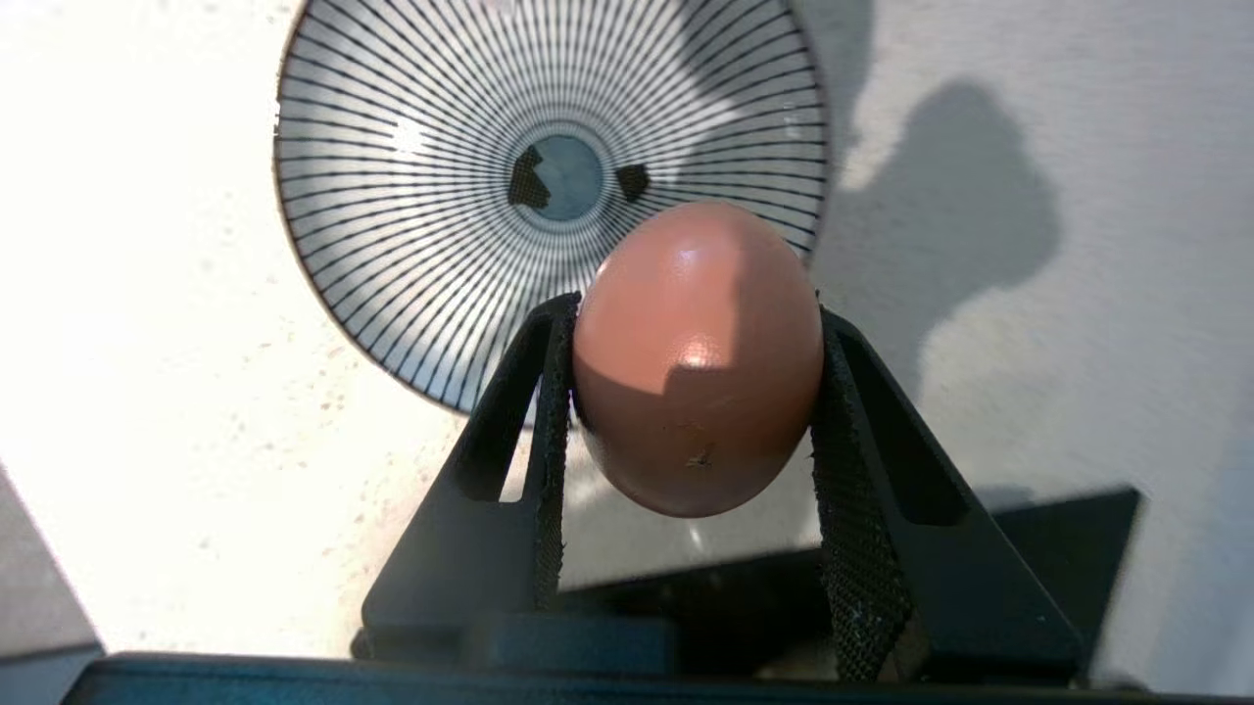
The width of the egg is 40 mm.
